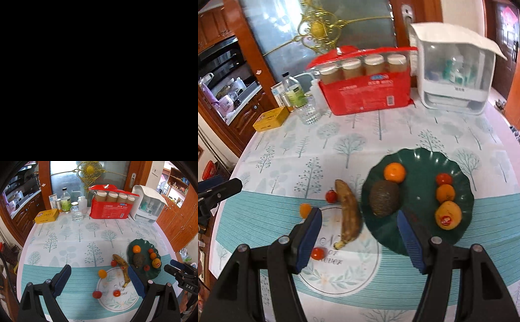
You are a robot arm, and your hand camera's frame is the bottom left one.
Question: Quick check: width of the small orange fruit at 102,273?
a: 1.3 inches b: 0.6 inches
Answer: a

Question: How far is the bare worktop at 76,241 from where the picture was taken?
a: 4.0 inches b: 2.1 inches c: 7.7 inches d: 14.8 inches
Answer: d

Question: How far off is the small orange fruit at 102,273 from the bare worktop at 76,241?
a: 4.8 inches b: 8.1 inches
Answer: b

